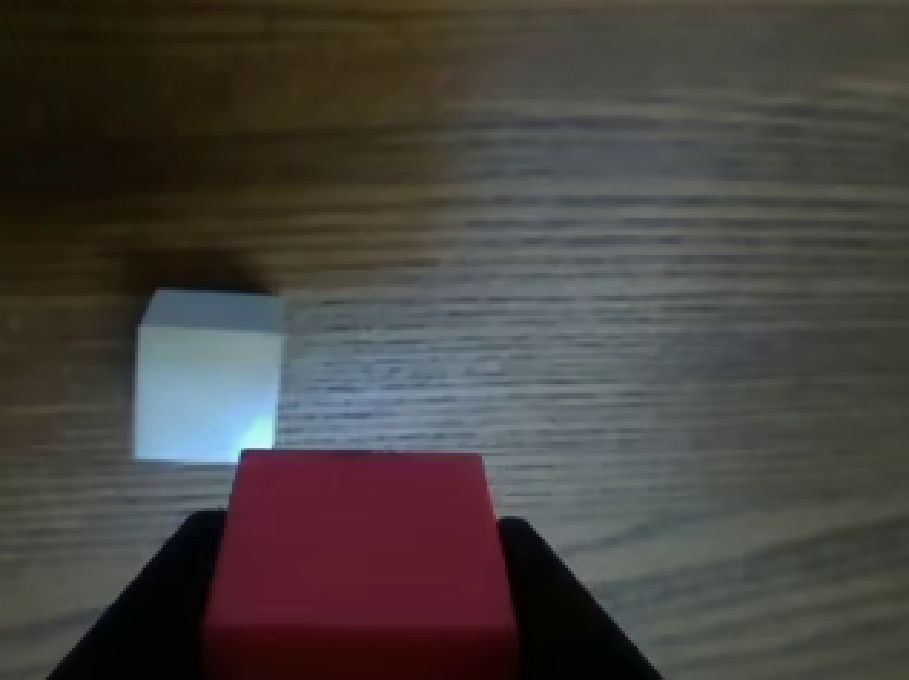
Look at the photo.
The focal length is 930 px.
Which side of the image would the white cube at <207, 377> move toward on its way to the red cube at <354, 529>, the left or the right? Return JSON. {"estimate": "right"}
depth check: moving the red cube at <354, 529> to the white cube at <207, 377>, does it go closer to the camera or farther from it? Return JSON. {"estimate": "farther"}
Is the white cube at <207, 377> small enough across to fit between gripper fingers set to 6 centimetres? Return JSON. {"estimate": true}
